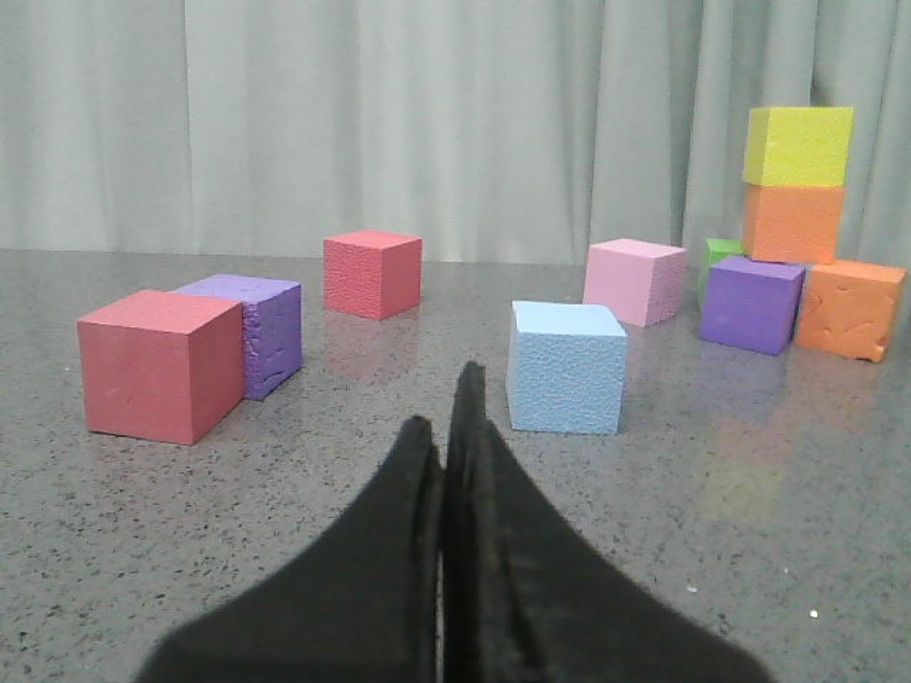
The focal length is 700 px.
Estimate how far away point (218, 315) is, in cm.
37.3
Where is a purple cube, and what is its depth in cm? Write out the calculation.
Pixel: (750, 295)
Edge pixels: (744, 347), (758, 263)
Size in the image = √((758 − 744)² + (347 − 263)²) = 85 px
Physical size ≈ 6.7 cm
Distance from the camera = focal length × physical size ÷ size in the image = 700 × 6.7 ÷ 85 = 55.2 cm
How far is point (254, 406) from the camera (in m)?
0.410
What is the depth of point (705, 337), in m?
0.565
